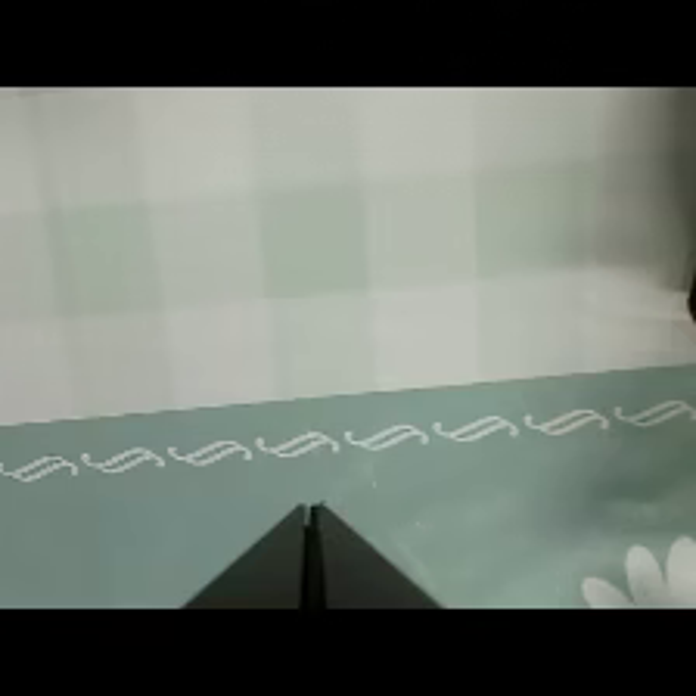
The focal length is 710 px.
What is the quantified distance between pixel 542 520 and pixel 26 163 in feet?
0.820

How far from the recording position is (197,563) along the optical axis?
0.309m

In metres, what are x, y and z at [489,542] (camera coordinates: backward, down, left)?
(-0.303, 0.066, -0.080)

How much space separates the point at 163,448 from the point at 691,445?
0.216 m

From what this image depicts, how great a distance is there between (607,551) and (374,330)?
138 millimetres

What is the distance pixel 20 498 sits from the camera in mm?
302

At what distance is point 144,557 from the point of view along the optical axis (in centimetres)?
30.8

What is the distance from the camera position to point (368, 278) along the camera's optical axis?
0.906ft

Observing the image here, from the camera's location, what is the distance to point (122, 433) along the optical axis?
0.966 feet

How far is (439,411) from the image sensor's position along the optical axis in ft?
0.947

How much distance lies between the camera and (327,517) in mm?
184

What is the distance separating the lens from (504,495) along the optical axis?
0.976 ft

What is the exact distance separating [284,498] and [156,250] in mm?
114

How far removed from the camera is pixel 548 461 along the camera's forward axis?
0.961ft

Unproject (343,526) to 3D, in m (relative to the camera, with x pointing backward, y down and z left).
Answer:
(-0.176, 0.035, -0.010)

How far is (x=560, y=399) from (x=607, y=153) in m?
0.094

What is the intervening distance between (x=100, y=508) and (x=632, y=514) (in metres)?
0.223

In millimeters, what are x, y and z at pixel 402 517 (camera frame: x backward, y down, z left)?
(-301, 55, -42)
